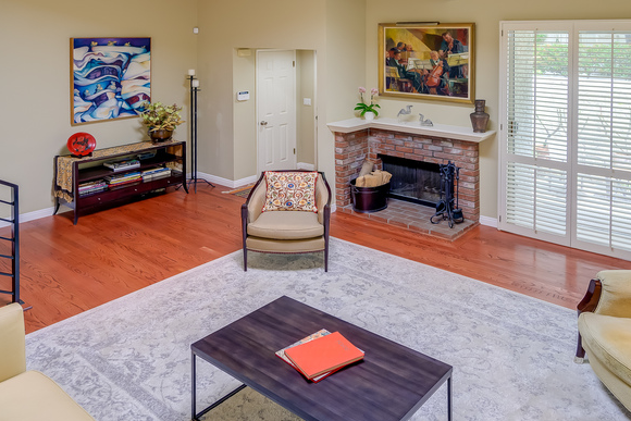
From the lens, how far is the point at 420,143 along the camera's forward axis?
23.6ft

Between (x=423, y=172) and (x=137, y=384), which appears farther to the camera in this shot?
(x=423, y=172)

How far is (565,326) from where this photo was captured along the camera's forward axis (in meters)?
4.42

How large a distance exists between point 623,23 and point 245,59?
454cm

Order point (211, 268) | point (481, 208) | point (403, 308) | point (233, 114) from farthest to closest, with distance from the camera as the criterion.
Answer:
point (233, 114) → point (481, 208) → point (211, 268) → point (403, 308)

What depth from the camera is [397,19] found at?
7274mm

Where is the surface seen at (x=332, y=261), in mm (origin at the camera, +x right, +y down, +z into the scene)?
(160, 468, 5797)

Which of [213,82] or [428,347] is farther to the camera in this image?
[213,82]

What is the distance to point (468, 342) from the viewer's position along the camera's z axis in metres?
4.24

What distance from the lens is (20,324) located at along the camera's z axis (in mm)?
3086

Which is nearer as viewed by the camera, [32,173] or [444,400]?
[444,400]

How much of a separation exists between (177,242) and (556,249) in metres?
3.69

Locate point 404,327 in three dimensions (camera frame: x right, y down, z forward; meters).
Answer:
(0.63, 0.83, 4.46)

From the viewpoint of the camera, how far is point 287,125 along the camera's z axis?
914 centimetres

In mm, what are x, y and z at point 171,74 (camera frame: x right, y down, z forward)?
(-1817, -1719, 8231)

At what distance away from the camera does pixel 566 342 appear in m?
4.20

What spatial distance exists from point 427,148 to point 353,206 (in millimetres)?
1088

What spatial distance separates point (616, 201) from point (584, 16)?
5.57 feet

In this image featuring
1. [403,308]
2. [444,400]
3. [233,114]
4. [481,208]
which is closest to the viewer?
[444,400]

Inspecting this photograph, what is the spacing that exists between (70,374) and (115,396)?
17.1 inches

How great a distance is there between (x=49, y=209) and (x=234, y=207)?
2034mm

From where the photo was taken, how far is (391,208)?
24.1ft

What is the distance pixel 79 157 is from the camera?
7.14 meters
